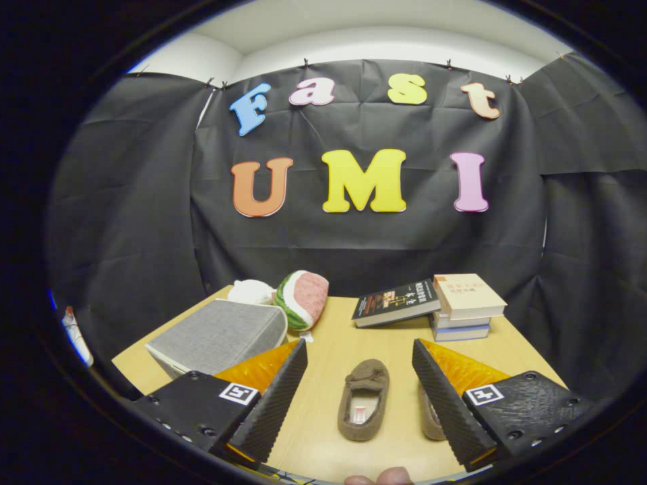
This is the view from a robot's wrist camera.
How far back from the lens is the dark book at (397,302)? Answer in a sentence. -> From the viewpoint of this photo, the dark book at (397,302) is 584 mm away.
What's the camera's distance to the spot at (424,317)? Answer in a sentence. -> The camera sees the spot at (424,317) at a depth of 591 mm.
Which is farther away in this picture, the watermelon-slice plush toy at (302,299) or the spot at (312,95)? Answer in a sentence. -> Of the watermelon-slice plush toy at (302,299) and the spot at (312,95), the more distant from the viewpoint is the spot at (312,95).
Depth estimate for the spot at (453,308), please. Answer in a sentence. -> The spot at (453,308) lies at roughly 438 mm from the camera.
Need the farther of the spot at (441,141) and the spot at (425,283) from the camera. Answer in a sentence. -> In terms of distance to the camera, between the spot at (441,141) and the spot at (425,283) the larger belongs to the spot at (441,141).
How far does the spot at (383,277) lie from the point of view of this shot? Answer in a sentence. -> The spot at (383,277) lies at roughly 905 mm from the camera.
